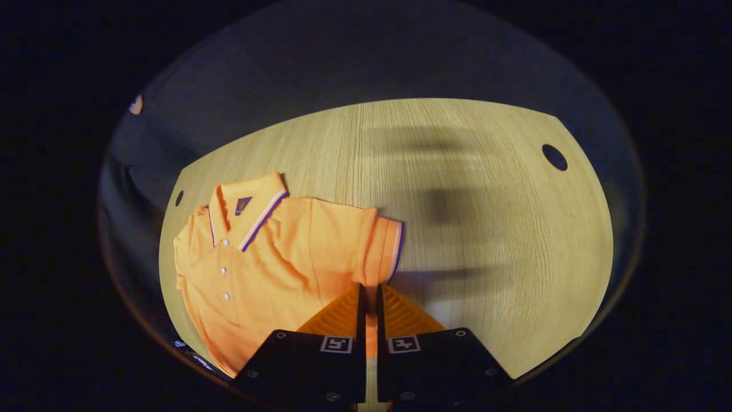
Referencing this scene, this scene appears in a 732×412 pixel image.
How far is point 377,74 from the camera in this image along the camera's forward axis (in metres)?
0.20

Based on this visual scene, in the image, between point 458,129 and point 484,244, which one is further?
point 458,129

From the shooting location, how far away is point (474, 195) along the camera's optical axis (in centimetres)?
16.6

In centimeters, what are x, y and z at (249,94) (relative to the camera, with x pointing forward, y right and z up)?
(20.4, -20.3, 22.6)

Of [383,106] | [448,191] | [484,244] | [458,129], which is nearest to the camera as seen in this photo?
[484,244]

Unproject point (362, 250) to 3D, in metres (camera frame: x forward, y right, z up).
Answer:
(0.157, -0.005, -0.039)

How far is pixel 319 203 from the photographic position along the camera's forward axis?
198mm

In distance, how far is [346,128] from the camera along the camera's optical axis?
24.2cm

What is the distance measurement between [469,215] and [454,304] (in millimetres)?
96

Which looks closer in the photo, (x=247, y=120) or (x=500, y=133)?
(x=500, y=133)

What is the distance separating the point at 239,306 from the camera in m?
0.16

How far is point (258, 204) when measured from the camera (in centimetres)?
20.9

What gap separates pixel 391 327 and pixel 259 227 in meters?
0.20

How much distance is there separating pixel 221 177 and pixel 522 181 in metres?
0.49

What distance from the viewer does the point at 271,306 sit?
6.16 inches

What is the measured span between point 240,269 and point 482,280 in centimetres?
27.2

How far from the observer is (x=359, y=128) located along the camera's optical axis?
236 mm

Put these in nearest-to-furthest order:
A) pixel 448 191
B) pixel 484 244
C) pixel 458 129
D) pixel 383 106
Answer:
1. pixel 484 244
2. pixel 448 191
3. pixel 458 129
4. pixel 383 106

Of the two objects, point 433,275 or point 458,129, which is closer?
point 433,275

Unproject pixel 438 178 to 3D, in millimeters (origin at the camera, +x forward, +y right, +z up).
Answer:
(182, 75, 38)

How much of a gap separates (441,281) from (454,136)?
19.5 centimetres

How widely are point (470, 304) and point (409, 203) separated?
12.6 cm

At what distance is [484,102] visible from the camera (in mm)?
217
